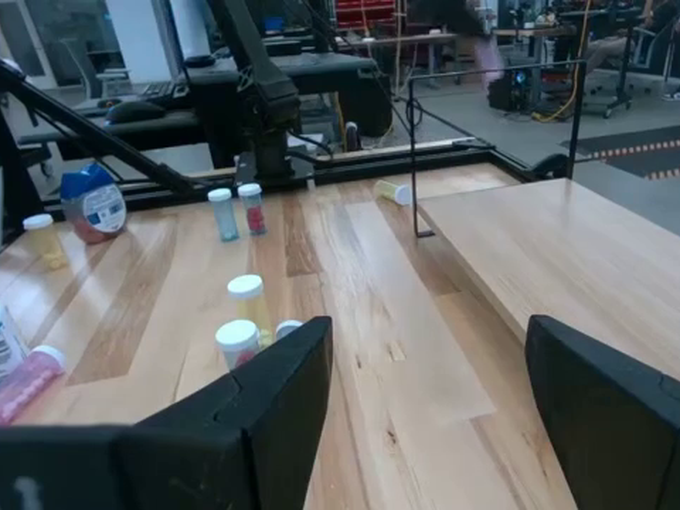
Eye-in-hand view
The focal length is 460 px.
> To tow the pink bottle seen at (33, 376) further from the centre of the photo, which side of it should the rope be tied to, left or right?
Left.
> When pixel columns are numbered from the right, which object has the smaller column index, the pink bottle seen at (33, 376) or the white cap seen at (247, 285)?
The white cap.
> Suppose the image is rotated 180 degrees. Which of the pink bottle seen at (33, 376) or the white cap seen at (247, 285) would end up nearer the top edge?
The pink bottle.
